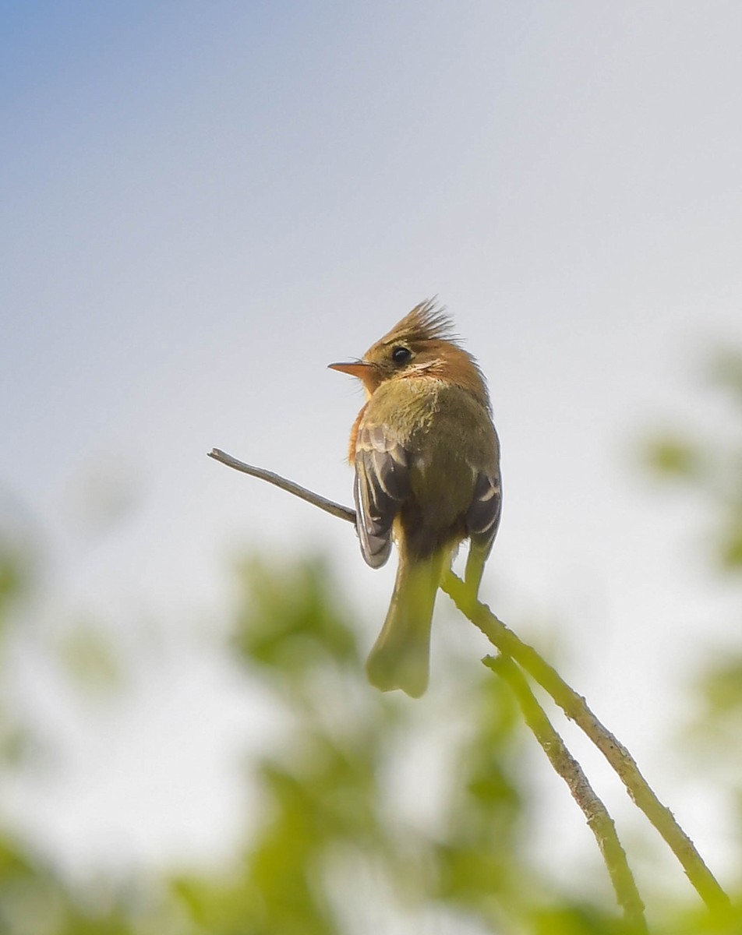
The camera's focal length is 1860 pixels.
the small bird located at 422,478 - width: 4.6 cm.
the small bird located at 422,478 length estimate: 13.0 cm.
